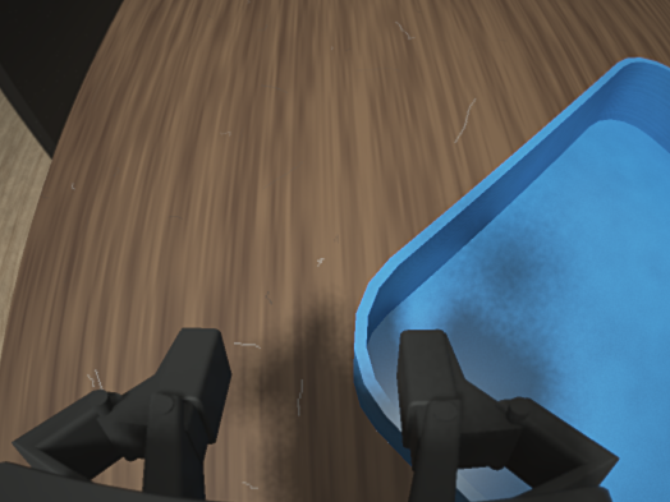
The difference in camera distance, the spot at (99, 14) minus the spot at (361, 8), is 93 cm.
A string stretched from the spot at (99, 14) to the bin at (633, 323) would measure 159 cm.
The bin at (633, 323) sits 18 cm from the camera.
The spot at (311, 197) lies at roughly 21 cm from the camera.
The depth of the spot at (312, 128) is 23 cm.
Taking depth into account, the spot at (311, 197) and the spot at (592, 359) are 15 cm apart.
In this image, the depth of the spot at (247, 348) is roughly 18 cm.
From the look of it, the spot at (586, 212) is 20 cm from the camera.
